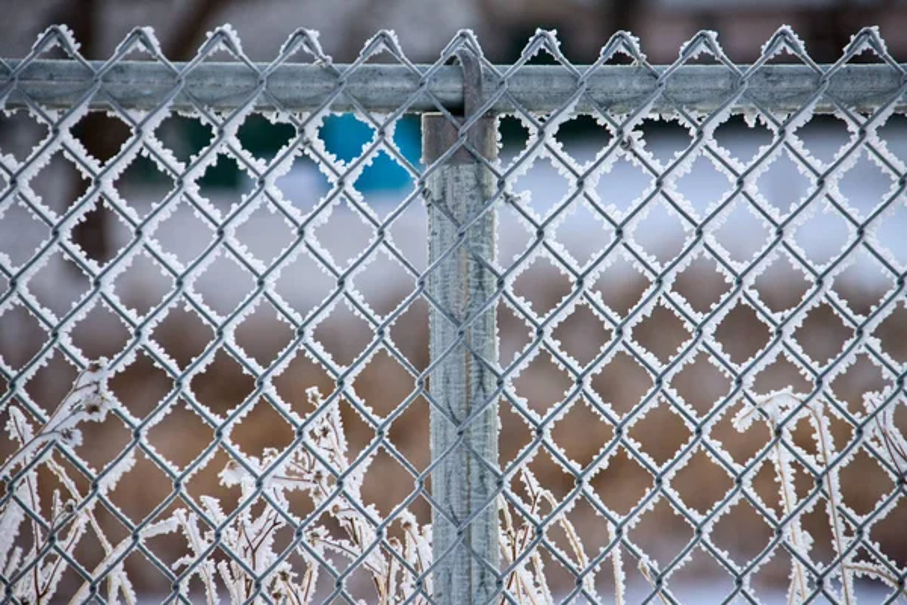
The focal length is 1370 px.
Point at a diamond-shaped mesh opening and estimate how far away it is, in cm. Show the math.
Position in the image: (661, 533)
Edges: (658, 499), (664, 567)
Apparent size = √((664 - 658)² + (567 - 499)²) = 68 px
True size ≈ 6.1 cm
Depth = focal length × true size / apparent size = 1370 × 6.1 / 68 = 122.9 cm
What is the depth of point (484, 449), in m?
0.642
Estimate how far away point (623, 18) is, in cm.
145.8
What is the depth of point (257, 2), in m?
1.411
